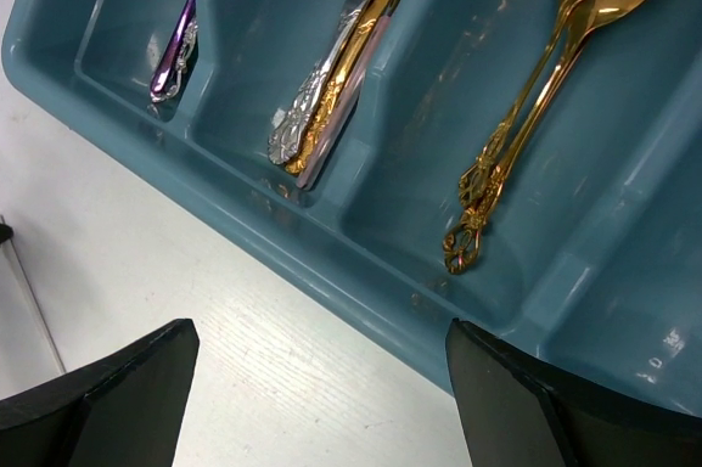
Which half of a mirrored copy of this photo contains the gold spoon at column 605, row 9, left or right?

Left

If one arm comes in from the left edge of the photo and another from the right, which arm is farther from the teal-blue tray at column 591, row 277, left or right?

Left

